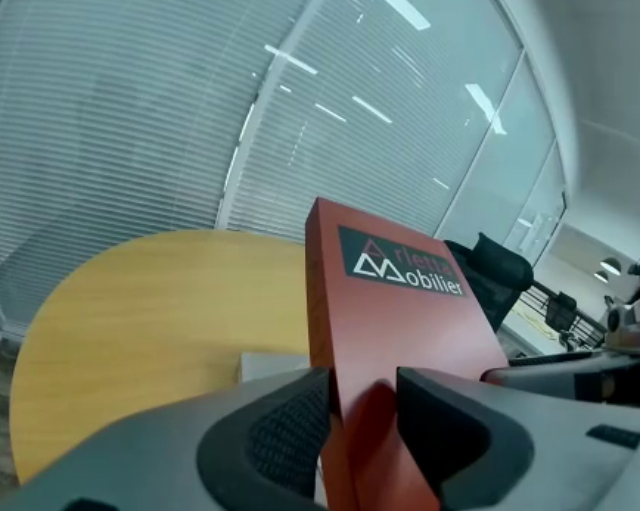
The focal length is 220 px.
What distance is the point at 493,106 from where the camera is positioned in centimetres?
89.6

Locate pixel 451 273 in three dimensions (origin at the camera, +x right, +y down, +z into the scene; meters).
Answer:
(0.131, 0.018, 0.196)

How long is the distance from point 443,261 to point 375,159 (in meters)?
0.786

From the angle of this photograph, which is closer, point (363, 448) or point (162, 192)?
point (363, 448)

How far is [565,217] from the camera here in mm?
2220

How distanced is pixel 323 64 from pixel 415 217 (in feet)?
2.687

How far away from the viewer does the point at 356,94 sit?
0.710m

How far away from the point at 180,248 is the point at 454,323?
0.624 metres

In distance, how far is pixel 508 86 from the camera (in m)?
0.844

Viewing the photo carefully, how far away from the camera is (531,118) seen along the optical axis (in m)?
1.030

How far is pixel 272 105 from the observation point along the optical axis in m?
0.654

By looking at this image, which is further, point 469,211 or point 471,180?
point 469,211

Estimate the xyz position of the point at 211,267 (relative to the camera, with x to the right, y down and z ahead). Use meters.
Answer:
(-0.264, 0.027, 0.535)

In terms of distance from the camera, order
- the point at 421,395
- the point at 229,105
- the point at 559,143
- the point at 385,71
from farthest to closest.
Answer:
the point at 559,143, the point at 385,71, the point at 229,105, the point at 421,395

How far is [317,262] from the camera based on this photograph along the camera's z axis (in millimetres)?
149

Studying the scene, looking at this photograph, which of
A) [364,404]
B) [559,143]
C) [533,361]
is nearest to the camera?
[364,404]

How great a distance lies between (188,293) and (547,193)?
310.9 centimetres

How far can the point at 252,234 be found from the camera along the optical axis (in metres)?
0.807

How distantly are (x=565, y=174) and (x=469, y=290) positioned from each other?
3282 millimetres

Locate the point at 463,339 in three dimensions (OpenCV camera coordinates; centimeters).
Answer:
(10.7, 6.5, 14.0)

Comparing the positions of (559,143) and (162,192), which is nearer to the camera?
(162,192)

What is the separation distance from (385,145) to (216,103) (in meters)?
0.639

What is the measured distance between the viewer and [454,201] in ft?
3.739
